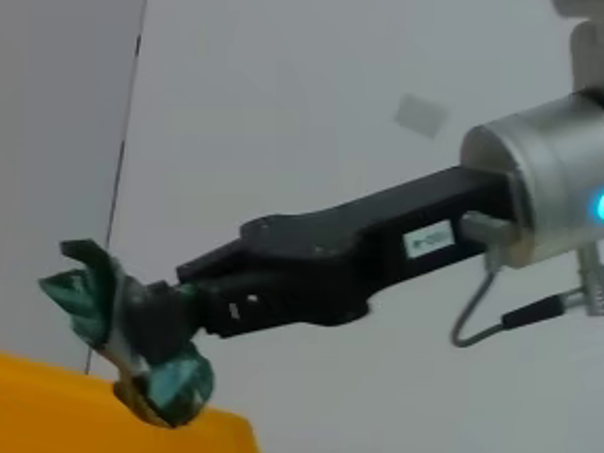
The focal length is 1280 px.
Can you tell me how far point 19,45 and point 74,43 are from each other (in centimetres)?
6.4

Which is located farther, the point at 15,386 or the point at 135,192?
the point at 135,192

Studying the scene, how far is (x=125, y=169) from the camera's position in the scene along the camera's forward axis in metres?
0.869

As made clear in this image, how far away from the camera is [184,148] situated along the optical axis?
85.9 cm

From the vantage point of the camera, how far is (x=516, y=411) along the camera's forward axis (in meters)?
0.816

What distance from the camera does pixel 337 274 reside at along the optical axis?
478 millimetres

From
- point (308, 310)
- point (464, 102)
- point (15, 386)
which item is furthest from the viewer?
point (464, 102)

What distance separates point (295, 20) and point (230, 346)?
8.66 inches

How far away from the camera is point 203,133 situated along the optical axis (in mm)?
856

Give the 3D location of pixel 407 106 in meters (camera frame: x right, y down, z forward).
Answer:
(0.067, -0.077, 0.825)

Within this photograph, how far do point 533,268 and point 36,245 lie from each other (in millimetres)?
309

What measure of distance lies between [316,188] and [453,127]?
97 millimetres

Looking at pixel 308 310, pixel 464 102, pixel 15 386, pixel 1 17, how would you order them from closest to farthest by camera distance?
pixel 308 310, pixel 15 386, pixel 1 17, pixel 464 102

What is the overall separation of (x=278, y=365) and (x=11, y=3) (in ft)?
0.985

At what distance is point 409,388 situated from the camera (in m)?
0.833

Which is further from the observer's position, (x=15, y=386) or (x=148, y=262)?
(x=148, y=262)

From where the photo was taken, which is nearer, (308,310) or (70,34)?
(308,310)

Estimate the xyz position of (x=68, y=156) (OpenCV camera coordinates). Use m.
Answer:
(-0.144, -0.043, 0.793)

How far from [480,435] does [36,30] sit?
372mm

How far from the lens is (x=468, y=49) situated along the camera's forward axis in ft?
2.673

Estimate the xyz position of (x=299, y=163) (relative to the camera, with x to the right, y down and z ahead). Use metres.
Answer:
(-0.001, -0.041, 0.843)

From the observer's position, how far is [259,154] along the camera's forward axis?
84.9 cm

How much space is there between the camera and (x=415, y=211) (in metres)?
0.486
